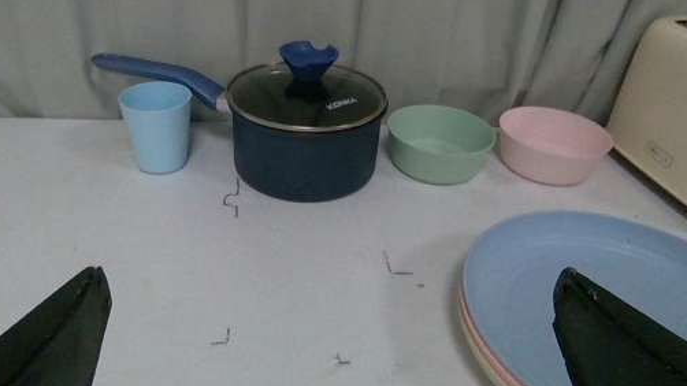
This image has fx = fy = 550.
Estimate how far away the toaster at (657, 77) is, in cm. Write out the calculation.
Actual size: about 18.5 cm
Edge pixels: (657, 19), (657, 184)
Size in pixels = 184 - 19 = 165 px
Depth = focal length * actual size / size in pixels = 550 * 18.5 / 165 = 61.7 cm
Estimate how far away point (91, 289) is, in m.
0.09
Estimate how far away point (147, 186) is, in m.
0.60
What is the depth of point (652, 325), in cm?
8.3
